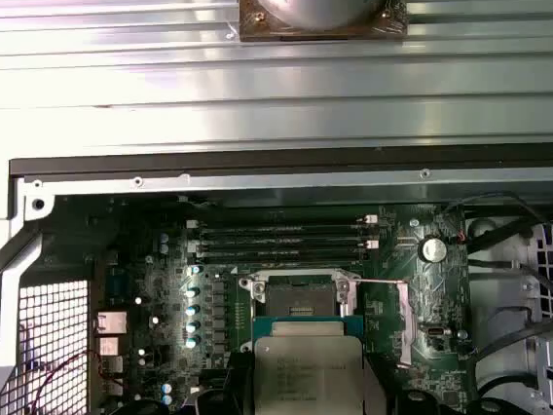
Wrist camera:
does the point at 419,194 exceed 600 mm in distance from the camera No.
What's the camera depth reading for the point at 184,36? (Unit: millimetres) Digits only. 385
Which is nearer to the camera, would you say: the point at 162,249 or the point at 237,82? point at 162,249
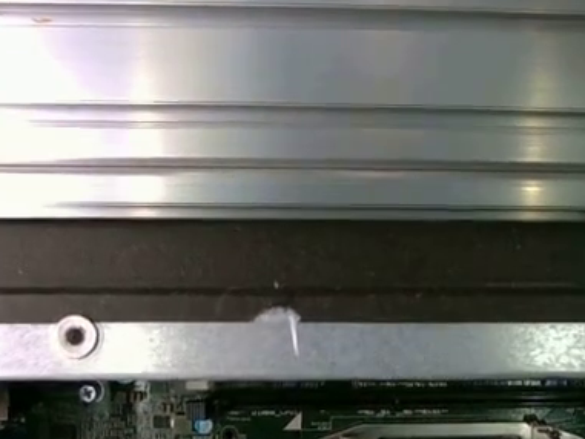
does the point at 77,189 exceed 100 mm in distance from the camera Yes.
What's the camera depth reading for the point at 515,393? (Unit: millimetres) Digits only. 211
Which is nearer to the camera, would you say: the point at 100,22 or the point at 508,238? point at 508,238
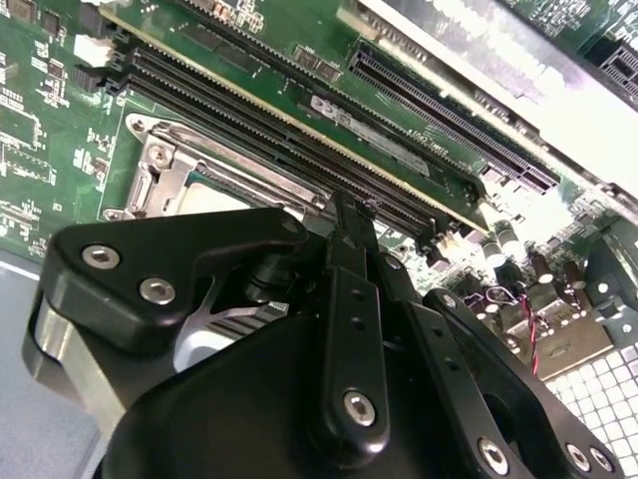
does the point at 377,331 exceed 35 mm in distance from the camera Yes.
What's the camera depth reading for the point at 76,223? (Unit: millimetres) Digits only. 196
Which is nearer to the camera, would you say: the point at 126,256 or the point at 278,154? point at 126,256
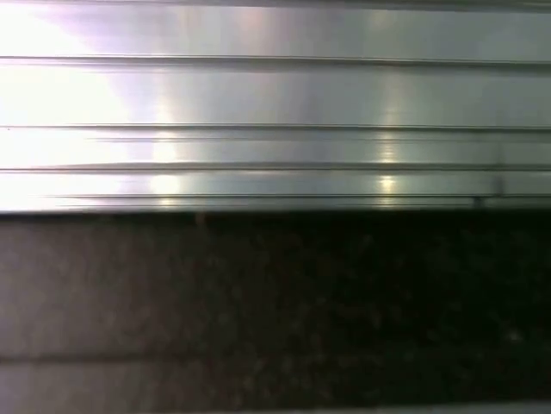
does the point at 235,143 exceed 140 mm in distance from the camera Yes.
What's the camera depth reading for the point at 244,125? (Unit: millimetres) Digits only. 197
